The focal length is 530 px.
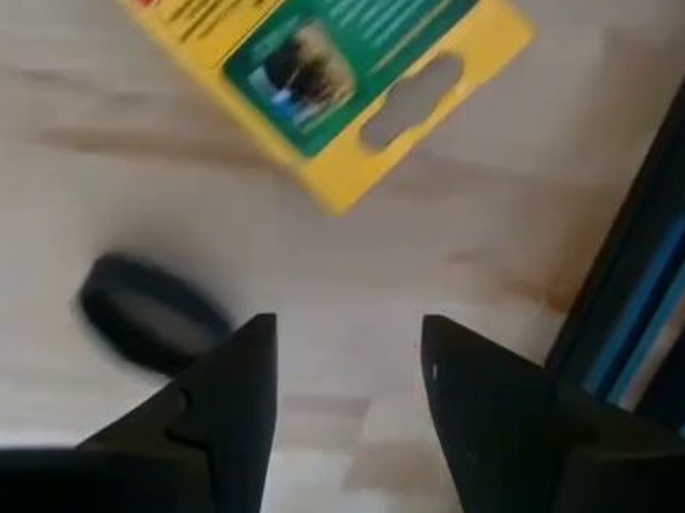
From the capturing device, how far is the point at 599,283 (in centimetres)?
18.9

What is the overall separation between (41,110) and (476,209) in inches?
5.10

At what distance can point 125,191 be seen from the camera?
0.476 feet

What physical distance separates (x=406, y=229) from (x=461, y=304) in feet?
0.12

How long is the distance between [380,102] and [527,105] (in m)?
0.05

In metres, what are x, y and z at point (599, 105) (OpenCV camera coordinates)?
(0.078, -0.047, 0.167)

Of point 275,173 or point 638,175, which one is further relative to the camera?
point 638,175

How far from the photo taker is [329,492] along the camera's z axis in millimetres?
217

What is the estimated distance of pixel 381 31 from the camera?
133 millimetres

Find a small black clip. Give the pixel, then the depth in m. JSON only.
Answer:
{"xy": [149, 309], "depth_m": 0.155}

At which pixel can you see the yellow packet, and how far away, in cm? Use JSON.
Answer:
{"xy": [308, 56], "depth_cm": 13.1}

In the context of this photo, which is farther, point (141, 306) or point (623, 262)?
point (623, 262)

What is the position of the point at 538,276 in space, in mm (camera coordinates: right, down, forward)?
(68, 7, 191)

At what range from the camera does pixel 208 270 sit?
0.529ft

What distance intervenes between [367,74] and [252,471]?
9.9cm

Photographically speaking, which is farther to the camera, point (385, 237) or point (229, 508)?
point (385, 237)

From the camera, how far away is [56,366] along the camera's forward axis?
164 mm

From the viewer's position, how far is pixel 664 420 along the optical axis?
21.2cm

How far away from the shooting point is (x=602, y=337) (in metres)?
0.19
